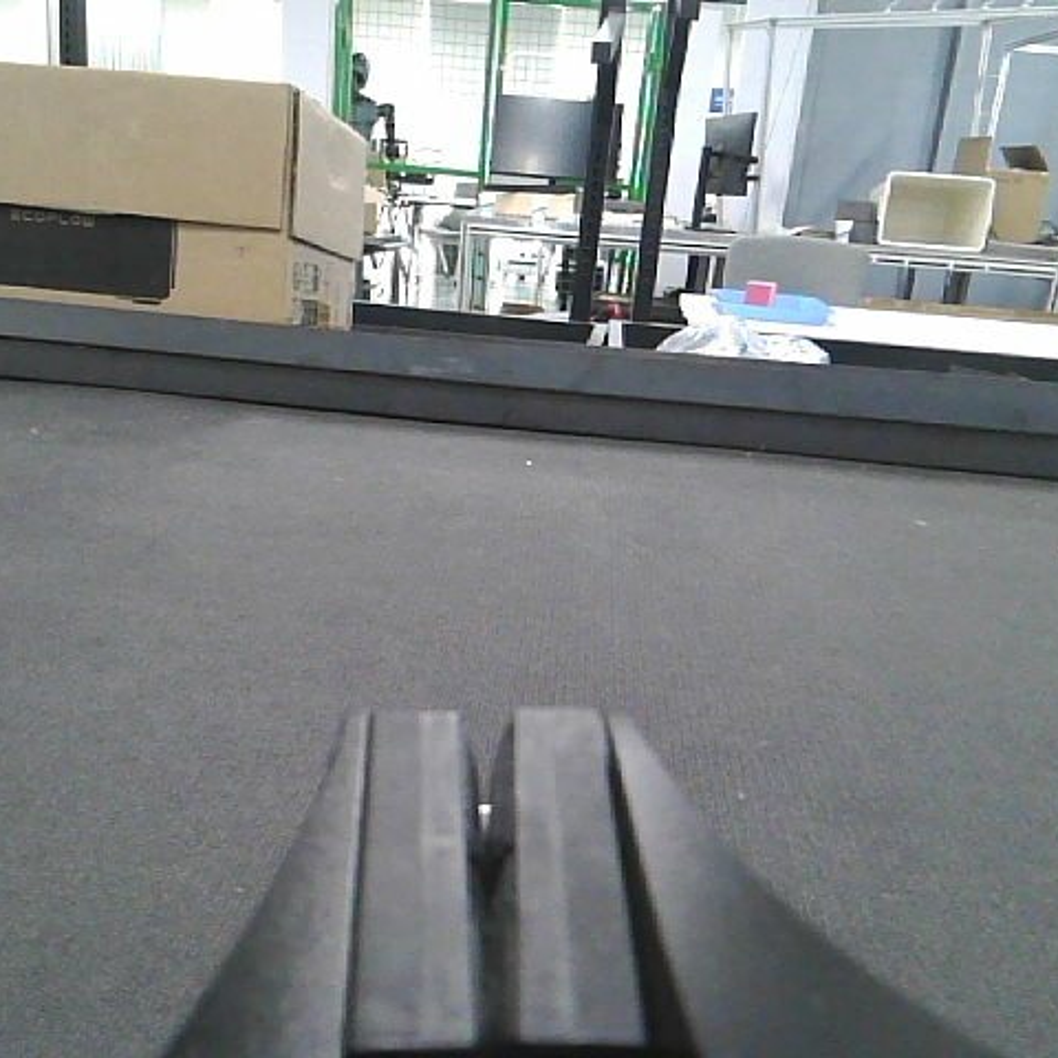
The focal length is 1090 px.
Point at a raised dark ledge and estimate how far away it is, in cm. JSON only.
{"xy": [664, 406], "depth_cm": 96.9}
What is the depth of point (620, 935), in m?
0.080
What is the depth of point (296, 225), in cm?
101.7
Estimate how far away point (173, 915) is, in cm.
35.5
